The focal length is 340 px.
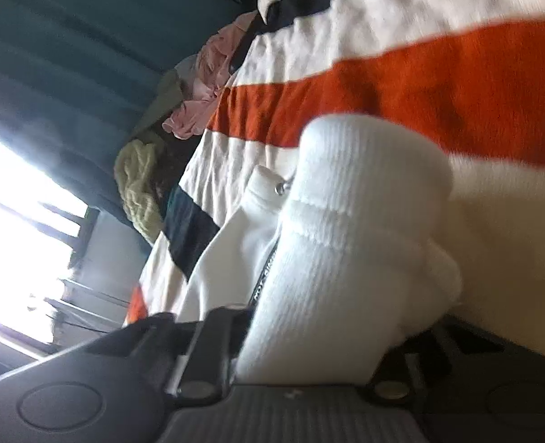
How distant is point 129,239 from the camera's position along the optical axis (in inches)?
66.30

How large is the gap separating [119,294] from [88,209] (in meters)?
0.500

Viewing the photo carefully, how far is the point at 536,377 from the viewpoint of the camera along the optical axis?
4.7 cm

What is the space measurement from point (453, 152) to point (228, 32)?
131.6 cm

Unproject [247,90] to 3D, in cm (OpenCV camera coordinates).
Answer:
(-3.8, -19.2, 47.0)

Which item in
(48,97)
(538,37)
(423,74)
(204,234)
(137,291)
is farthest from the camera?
(48,97)

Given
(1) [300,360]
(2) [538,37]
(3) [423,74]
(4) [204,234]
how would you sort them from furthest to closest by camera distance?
1. (4) [204,234]
2. (3) [423,74]
3. (2) [538,37]
4. (1) [300,360]

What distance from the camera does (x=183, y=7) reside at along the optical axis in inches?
60.55

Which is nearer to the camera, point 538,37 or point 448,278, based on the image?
point 448,278

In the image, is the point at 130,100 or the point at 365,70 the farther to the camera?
the point at 130,100

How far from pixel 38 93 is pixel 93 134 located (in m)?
0.411

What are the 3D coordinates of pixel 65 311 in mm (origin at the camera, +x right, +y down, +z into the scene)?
(-1061, 454, 1431)

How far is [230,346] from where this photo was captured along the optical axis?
76mm

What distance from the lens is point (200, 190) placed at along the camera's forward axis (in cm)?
50.0

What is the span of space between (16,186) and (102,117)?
28.65 inches

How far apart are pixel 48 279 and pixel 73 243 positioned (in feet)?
0.969

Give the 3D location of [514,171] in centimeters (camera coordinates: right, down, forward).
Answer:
(8.8, -1.8, 9.9)

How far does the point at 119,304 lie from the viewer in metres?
1.663

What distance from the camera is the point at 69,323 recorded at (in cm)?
165.3

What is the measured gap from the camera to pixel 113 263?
1.676 metres

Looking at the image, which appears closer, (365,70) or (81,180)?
(365,70)

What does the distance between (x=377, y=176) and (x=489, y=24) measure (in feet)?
0.475

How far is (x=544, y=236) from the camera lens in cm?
8.2
